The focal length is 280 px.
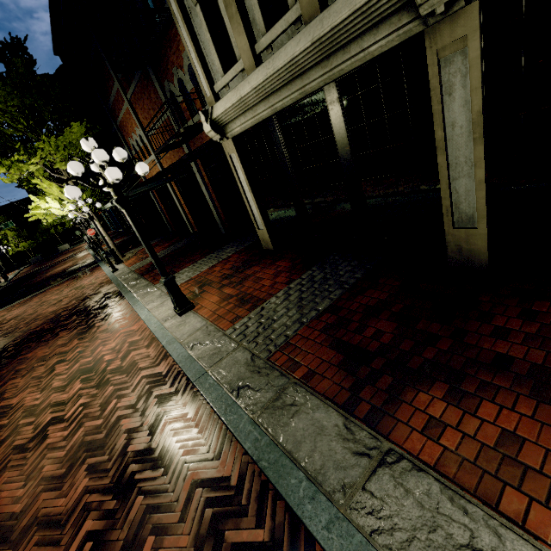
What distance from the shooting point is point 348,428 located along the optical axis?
2.55m

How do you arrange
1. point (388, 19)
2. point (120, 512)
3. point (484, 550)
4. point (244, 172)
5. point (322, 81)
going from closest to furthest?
point (484, 550), point (120, 512), point (388, 19), point (322, 81), point (244, 172)

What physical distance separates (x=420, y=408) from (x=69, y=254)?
40.3m

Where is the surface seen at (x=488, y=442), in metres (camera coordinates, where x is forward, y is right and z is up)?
(2.10, 1.62, -1.28)

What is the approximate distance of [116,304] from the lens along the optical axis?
890 centimetres

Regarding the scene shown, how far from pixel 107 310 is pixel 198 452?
724 centimetres

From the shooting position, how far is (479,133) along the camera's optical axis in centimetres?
314

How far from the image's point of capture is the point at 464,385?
255 cm

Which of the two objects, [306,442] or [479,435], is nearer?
[479,435]

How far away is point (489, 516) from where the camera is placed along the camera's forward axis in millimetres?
1739

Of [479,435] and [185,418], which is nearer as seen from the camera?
[479,435]

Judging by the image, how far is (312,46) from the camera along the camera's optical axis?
12.4 ft

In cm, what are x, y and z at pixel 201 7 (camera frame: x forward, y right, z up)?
(545, -146, 530)

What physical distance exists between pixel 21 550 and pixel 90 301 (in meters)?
8.87

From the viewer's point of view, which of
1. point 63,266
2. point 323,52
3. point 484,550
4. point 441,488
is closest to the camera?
point 484,550

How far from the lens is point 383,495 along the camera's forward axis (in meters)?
2.02

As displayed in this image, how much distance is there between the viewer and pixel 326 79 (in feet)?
13.3

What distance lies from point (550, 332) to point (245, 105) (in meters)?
5.81

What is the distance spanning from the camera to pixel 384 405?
264 centimetres

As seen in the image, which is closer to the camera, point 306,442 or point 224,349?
point 306,442

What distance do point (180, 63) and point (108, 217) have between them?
3731 centimetres

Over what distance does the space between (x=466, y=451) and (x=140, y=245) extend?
18.9m

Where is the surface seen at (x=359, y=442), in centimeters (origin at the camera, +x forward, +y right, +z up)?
(241, 73, -146)
